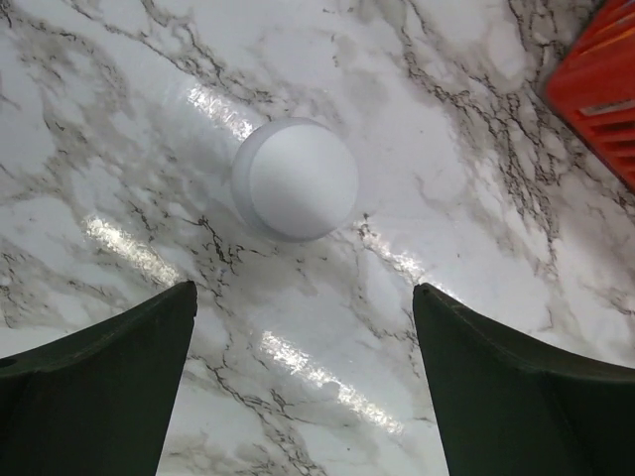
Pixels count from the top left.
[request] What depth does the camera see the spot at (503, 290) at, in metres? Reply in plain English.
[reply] Along the camera's viewing axis, the spot at (503, 290) is 0.256m out.
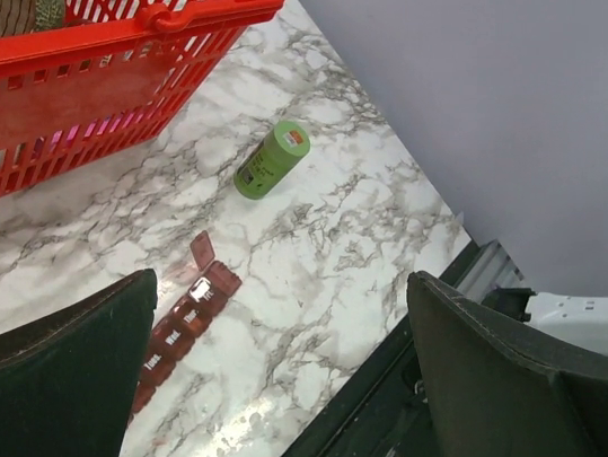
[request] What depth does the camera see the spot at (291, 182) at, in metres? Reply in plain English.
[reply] Along the camera's viewing axis, the spot at (291, 182) is 0.628m out.
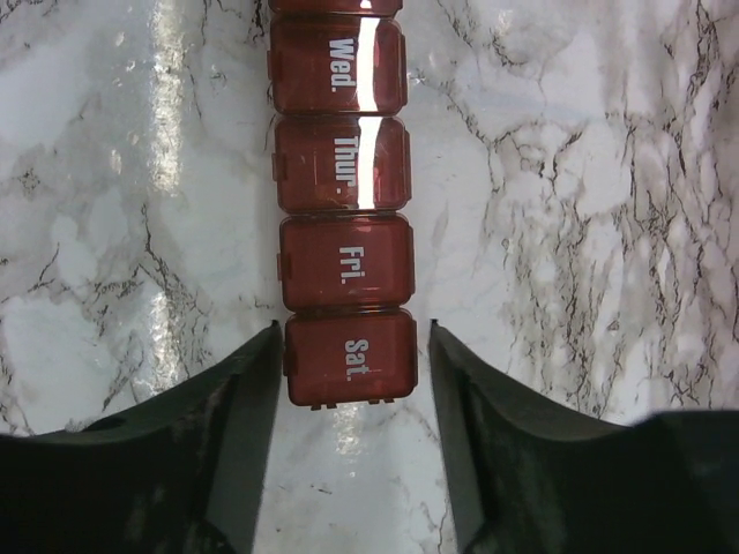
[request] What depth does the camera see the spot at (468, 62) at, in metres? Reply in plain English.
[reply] Along the camera's viewing axis, the spot at (468, 62) is 0.195m out.
